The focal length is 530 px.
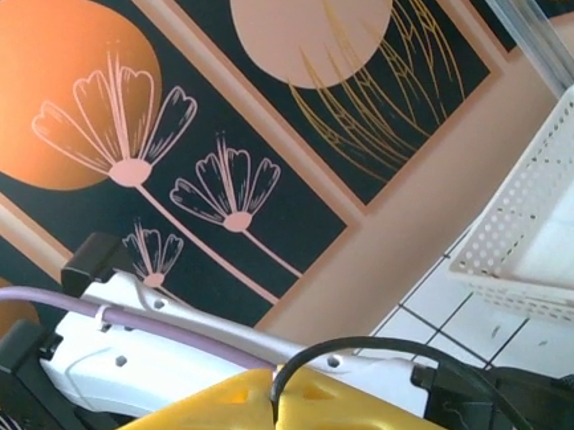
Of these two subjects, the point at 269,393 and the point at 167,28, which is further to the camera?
the point at 167,28

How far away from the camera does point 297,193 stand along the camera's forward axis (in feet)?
2.620

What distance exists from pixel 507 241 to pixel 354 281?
259 mm

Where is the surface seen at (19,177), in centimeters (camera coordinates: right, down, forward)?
(-35.7, -4.9, 67.9)

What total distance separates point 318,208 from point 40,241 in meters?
0.404

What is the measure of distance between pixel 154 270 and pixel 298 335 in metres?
0.249

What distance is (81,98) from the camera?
2.257 feet

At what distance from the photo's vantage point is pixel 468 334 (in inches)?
25.32

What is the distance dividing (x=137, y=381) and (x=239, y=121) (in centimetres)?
55.9

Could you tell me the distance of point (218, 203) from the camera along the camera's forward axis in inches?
30.09

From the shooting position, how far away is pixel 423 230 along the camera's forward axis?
869 millimetres

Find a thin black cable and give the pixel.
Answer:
[365, 342]

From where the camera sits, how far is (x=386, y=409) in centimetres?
7.5

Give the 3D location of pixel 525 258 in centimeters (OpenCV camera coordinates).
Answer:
(29.5, 5.4, 66.0)

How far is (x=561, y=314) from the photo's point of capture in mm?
528

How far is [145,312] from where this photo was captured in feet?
0.878

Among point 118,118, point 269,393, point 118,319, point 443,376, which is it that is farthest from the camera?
point 118,118

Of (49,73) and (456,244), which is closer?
(49,73)
